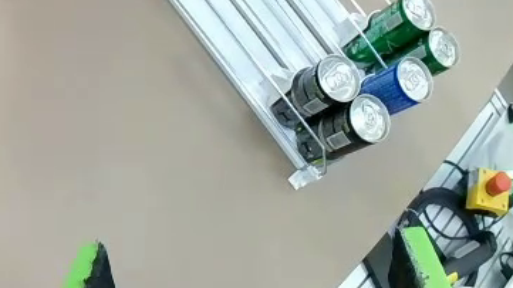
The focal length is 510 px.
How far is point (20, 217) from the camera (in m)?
0.484
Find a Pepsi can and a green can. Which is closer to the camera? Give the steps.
Pepsi can: at (404, 84), depth ≈ 52.7 cm
Green can: at (391, 31), depth ≈ 58.4 cm
Comparison: 52.7 < 58.4
Closer: Pepsi can
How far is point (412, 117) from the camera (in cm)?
71.0
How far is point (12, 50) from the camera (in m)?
0.525
